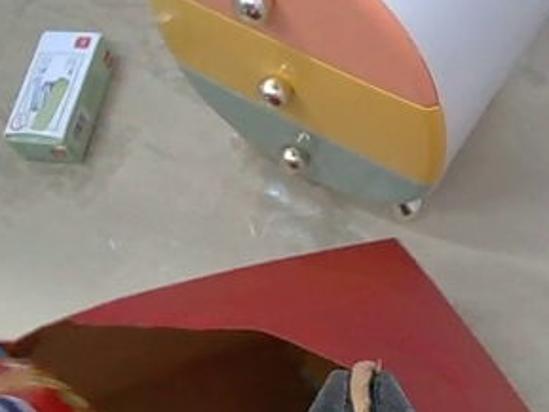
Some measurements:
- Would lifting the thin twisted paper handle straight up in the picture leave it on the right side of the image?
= yes
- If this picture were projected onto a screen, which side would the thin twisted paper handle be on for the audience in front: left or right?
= right
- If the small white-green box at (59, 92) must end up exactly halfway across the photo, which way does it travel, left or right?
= right
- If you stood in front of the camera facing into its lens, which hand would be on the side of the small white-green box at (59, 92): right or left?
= right
